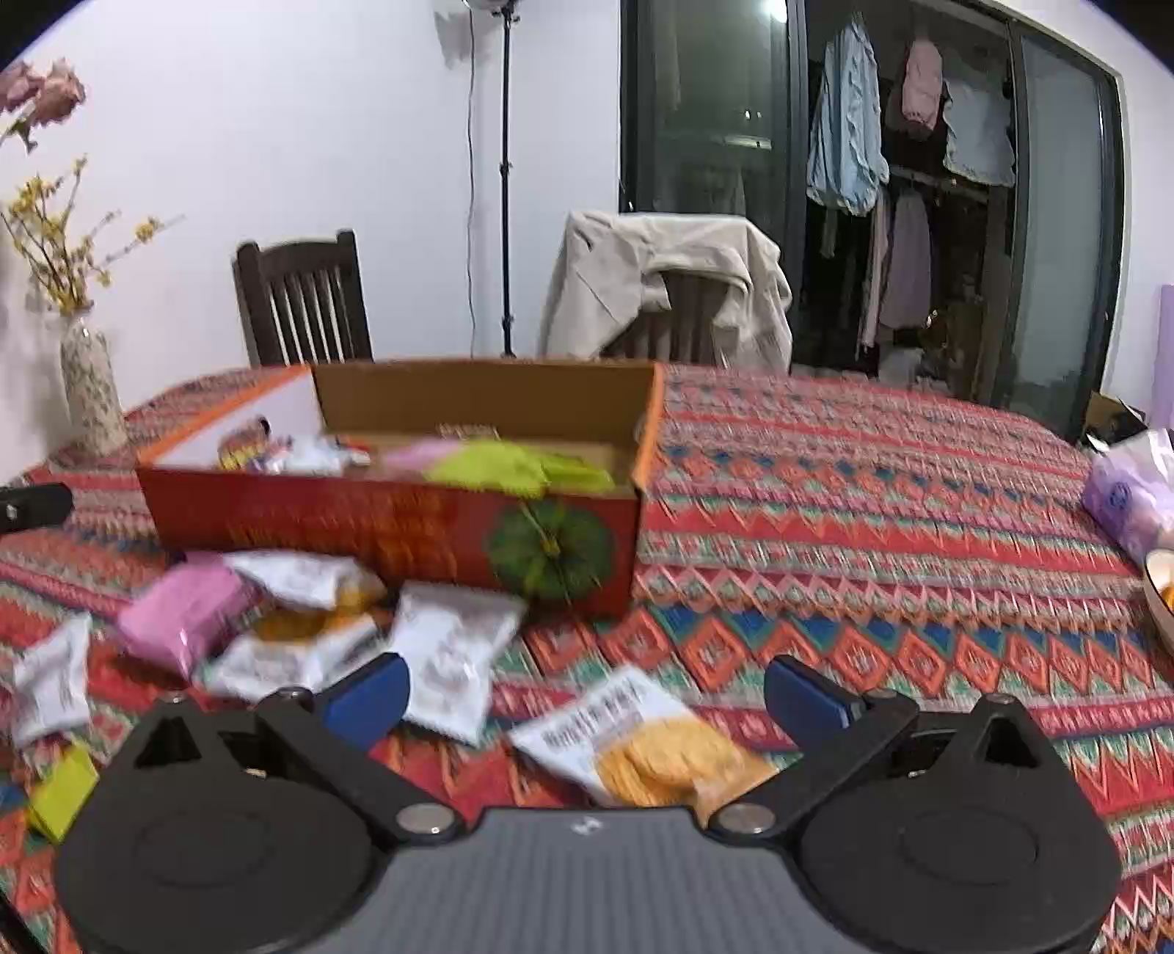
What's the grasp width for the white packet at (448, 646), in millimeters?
About 46 millimeters, judging by the image.
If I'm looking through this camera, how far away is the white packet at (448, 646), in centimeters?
Roughly 21.7 centimeters.
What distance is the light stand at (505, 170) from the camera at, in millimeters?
About 1533 millimeters.
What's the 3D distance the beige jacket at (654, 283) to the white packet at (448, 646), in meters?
roughly 1.109 meters
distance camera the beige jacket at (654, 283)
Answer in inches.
44.4 inches or so.
